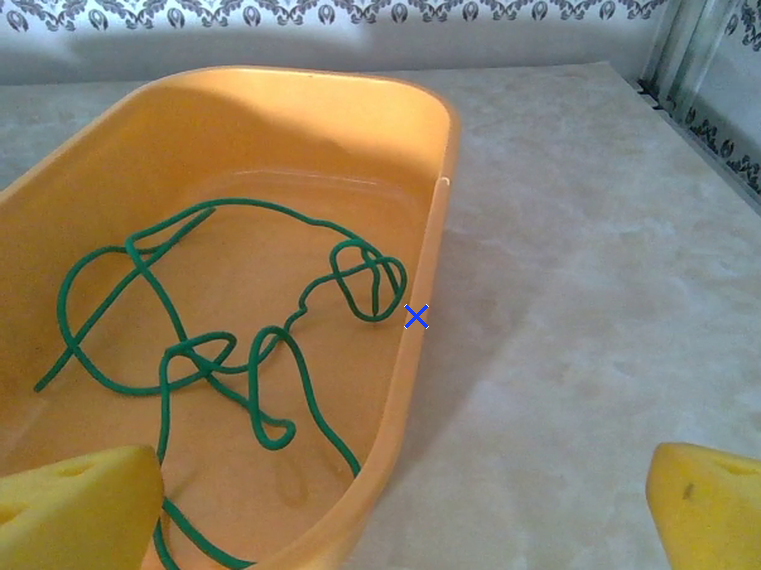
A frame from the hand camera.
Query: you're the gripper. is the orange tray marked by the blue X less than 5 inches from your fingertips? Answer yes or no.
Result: Yes.
